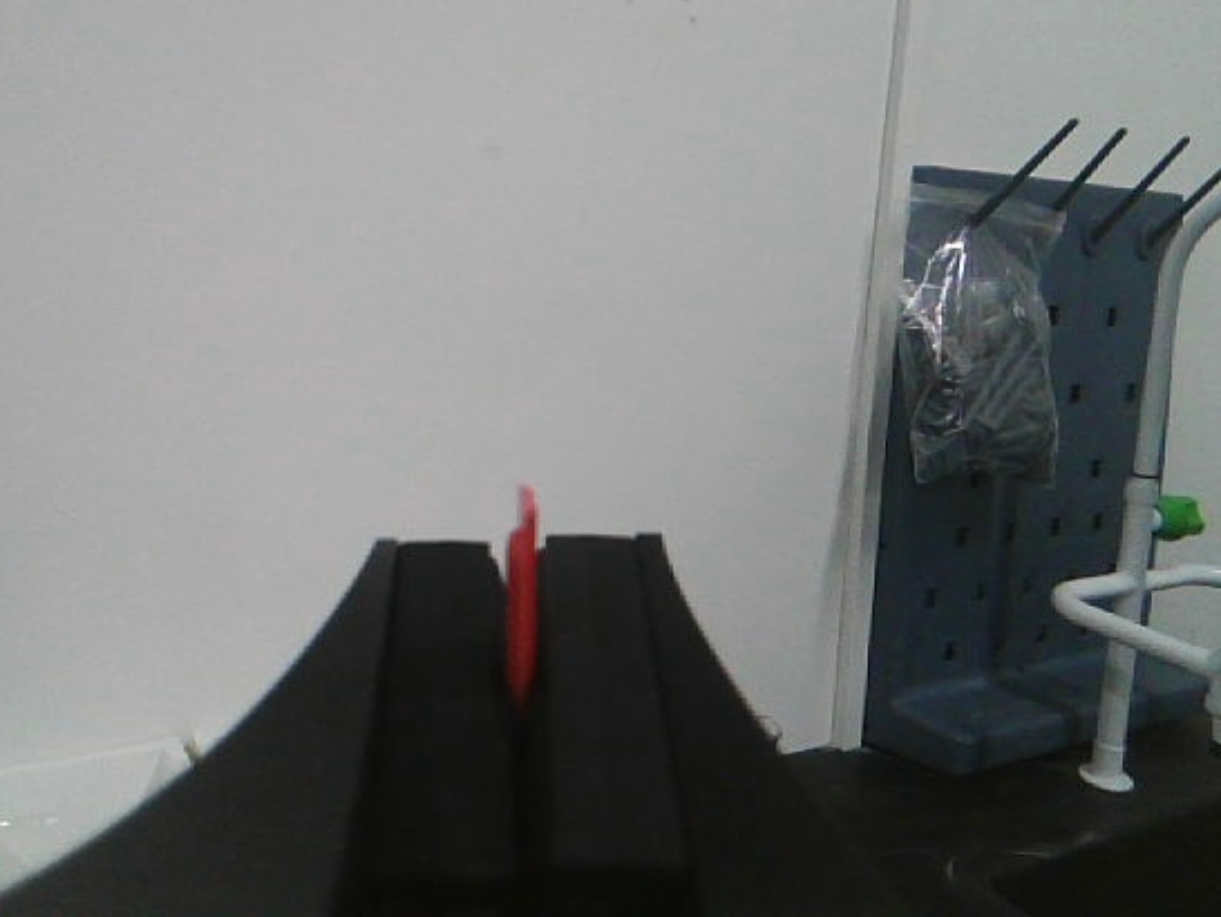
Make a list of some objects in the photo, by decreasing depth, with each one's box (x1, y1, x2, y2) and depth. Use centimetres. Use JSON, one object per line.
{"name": "dark blue pegboard rack", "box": [865, 186, 1203, 774], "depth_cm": 114.2}
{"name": "green plastic knob", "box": [1156, 497, 1205, 541], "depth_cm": 102.6}
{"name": "clear plastic bag", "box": [899, 186, 1064, 483], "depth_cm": 101.8}

